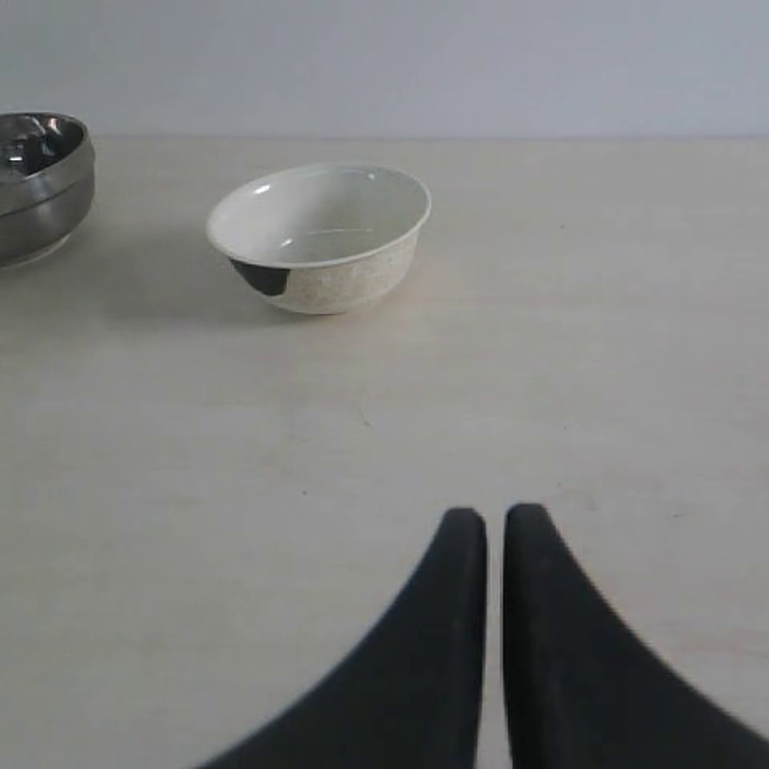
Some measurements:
width across the white bowl (millimetres):
113
distance camera to the white bowl (millimetres):
503
